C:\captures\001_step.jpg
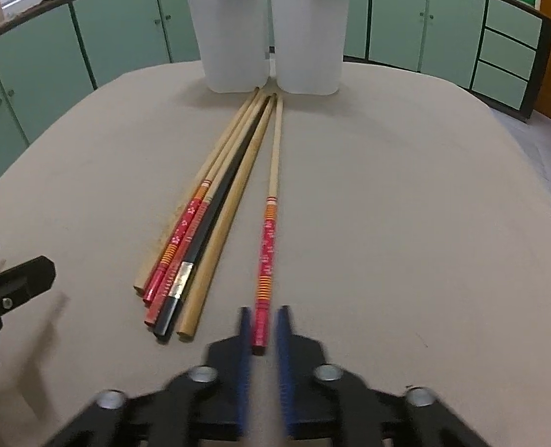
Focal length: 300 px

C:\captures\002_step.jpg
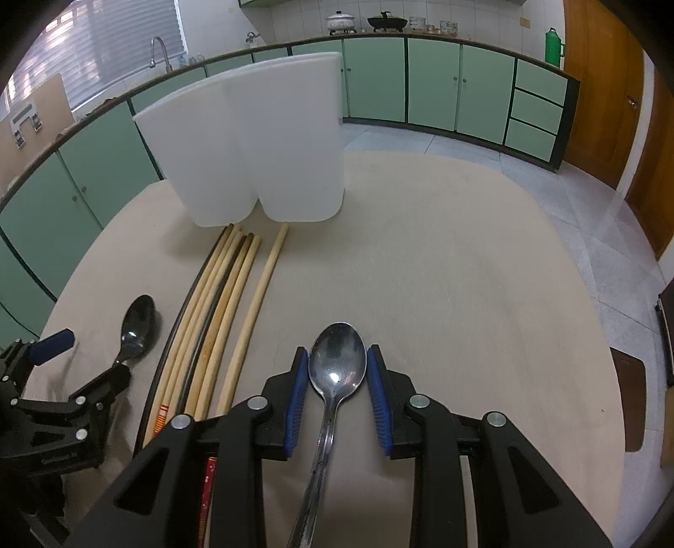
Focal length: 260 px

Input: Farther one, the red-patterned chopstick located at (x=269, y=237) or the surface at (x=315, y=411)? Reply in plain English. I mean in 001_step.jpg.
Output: Probably the red-patterned chopstick located at (x=269, y=237).
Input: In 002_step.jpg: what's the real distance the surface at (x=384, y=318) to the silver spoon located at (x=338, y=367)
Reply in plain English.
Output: Just about 39 mm.
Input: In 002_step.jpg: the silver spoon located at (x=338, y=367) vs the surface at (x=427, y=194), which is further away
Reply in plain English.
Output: I think the surface at (x=427, y=194).
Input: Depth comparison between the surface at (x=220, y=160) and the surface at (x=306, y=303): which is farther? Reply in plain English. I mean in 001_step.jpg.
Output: It would be the surface at (x=220, y=160).
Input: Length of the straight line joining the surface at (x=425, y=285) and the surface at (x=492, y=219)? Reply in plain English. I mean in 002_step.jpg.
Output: roughly 100 mm
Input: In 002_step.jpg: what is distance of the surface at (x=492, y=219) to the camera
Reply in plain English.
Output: The depth is 184 mm.
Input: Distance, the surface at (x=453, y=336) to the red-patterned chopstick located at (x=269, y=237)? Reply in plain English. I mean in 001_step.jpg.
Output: The distance is about 106 mm.
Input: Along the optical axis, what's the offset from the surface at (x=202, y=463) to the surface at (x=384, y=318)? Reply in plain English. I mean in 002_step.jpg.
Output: The gap is 82 mm.
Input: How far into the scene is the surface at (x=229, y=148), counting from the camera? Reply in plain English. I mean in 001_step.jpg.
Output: Depth: 216 mm.
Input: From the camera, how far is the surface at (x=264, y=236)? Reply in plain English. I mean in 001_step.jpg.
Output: The surface at (x=264, y=236) sits about 157 mm away.
